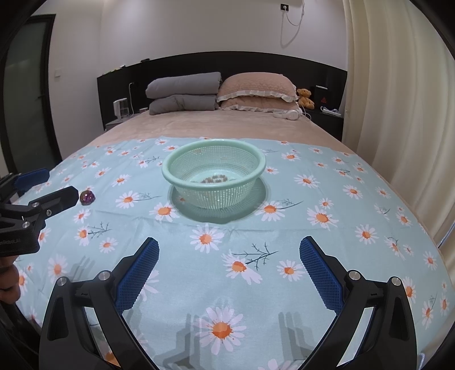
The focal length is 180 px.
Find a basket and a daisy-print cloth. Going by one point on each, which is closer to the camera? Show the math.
Basket: pixel (213, 174), depth ≈ 43.1 cm
Daisy-print cloth: pixel (229, 296), depth ≈ 19.2 cm
Comparison: 19.2 < 43.1
Closer to the camera: daisy-print cloth
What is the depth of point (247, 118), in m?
1.05
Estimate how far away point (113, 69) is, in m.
1.45
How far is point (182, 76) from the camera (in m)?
1.22
